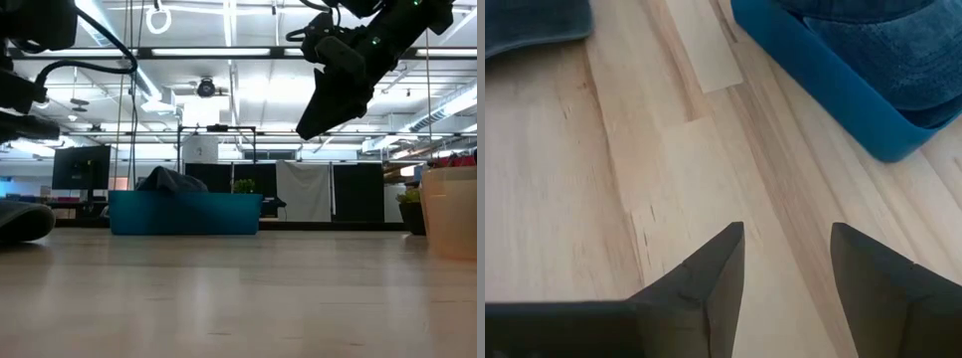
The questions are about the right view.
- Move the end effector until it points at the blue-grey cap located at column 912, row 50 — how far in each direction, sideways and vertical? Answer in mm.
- right 111mm, up 64mm
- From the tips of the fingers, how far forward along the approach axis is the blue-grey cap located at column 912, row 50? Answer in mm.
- approximately 185mm
